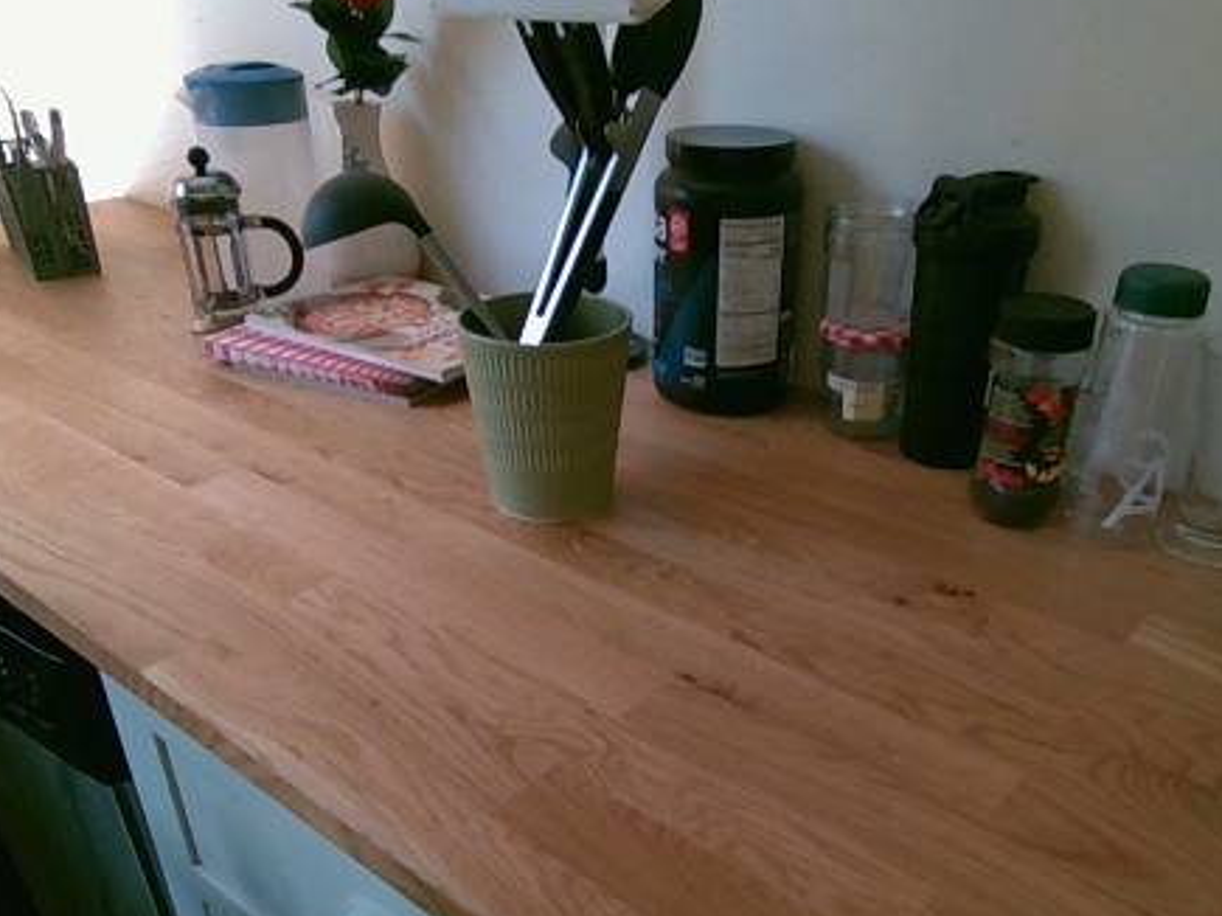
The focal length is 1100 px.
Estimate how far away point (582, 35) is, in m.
0.696
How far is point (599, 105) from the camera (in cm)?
73.5
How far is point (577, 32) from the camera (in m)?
0.689
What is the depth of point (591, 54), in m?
0.709
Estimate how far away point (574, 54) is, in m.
0.698
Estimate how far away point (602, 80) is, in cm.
72.7
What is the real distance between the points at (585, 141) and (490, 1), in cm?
10.4
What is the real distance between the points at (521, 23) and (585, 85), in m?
0.056
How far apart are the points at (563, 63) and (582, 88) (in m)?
0.019
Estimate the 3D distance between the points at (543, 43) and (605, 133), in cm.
7.0
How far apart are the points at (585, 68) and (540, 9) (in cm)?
4.7
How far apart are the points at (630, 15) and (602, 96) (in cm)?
10.3
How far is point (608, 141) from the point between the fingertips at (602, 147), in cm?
0.9
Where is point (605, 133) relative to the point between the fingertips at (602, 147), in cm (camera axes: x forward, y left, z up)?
-1.4, -0.3, 0.4
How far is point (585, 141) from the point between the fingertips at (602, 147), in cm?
1.5
